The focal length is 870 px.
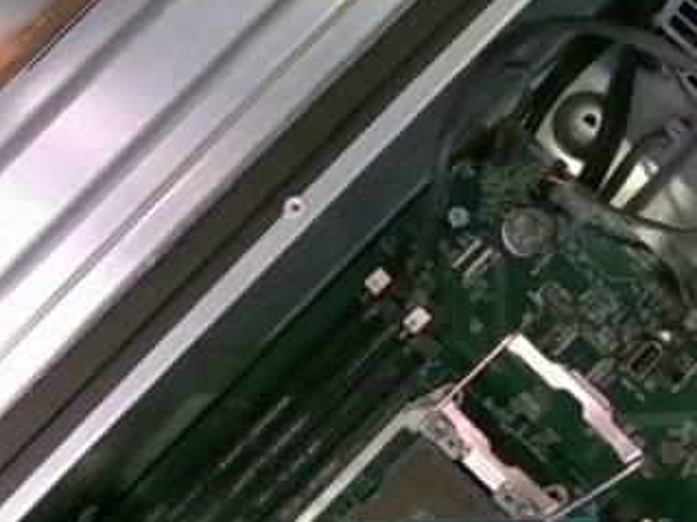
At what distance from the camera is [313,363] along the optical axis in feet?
1.109

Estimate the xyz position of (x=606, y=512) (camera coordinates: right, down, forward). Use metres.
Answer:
(0.099, 0.097, 0.320)

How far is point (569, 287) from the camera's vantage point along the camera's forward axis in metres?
0.332

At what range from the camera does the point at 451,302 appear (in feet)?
1.104

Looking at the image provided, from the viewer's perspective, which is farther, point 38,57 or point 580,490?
point 38,57

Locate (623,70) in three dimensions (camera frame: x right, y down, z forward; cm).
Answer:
(11.4, -7.9, 35.0)

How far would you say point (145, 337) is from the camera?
0.637ft

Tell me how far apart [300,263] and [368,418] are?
8.3 centimetres

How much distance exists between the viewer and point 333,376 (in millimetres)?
336

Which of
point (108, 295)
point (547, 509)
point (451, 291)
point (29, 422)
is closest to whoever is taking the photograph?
point (29, 422)

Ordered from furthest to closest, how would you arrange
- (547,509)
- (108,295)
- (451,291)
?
(108,295), (451,291), (547,509)

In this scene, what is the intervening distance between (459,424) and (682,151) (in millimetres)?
147

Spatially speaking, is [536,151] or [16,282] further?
[16,282]

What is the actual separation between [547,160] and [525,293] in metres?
0.054

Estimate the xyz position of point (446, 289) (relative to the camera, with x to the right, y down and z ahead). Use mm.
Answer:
(39, 11, 337)

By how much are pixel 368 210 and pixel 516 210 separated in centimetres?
6.6

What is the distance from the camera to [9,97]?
389 millimetres

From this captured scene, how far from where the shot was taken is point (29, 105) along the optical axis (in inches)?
15.32

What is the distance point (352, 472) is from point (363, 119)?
17.9cm

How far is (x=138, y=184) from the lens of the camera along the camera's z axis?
1.250 feet

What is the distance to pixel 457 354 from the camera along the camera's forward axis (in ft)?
1.096

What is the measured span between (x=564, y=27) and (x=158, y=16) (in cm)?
20.6

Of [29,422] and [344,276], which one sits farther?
[344,276]
